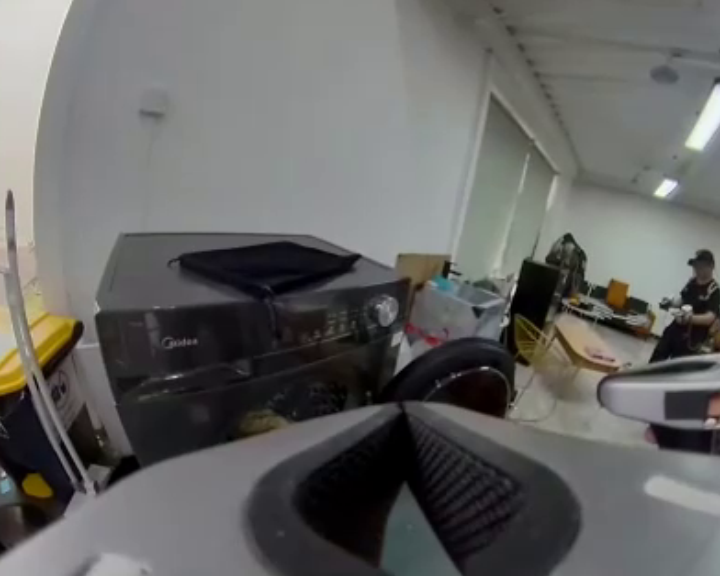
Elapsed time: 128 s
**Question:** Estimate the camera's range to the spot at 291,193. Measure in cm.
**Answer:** 113.1 centimetres.

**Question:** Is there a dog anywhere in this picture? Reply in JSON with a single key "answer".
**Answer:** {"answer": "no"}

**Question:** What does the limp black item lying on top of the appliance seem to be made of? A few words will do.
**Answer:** Soft black fabric

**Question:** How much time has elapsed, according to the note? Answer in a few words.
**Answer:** 128 s

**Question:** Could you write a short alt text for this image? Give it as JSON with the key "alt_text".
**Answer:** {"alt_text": "Wide-angle view of a dark Midea front-loading appliance with its round door open, in a white-walled room with a person in the background"}

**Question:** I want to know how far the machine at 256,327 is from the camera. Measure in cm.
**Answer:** 39.8 centimetres.

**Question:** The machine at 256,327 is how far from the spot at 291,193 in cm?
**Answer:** 87.5 centimetres.

